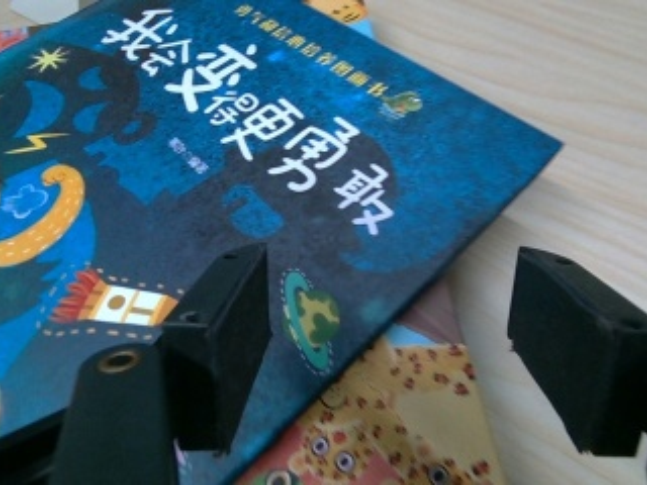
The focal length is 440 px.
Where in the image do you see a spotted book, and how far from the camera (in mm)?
(395,425), 113 mm

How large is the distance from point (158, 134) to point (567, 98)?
179 mm

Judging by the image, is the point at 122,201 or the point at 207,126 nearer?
the point at 122,201

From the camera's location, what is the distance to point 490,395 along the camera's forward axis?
14.1 centimetres

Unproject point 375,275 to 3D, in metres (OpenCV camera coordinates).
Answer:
(0.014, 0.009, 0.120)

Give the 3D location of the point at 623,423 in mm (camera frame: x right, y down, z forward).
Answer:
(46, 27, 64)

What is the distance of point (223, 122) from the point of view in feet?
0.547

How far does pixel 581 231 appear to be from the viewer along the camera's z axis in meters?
0.164

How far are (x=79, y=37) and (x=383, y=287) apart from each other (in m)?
0.182

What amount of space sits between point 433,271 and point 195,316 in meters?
0.077

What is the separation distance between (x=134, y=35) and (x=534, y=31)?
0.648ft

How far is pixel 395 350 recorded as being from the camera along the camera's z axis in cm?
12.3

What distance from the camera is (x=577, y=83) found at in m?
0.201

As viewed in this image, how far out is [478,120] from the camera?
0.156 metres

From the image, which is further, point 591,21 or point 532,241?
point 591,21

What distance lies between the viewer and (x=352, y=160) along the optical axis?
14.7 cm

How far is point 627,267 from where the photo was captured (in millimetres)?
154

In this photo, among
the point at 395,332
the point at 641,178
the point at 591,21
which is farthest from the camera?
the point at 591,21
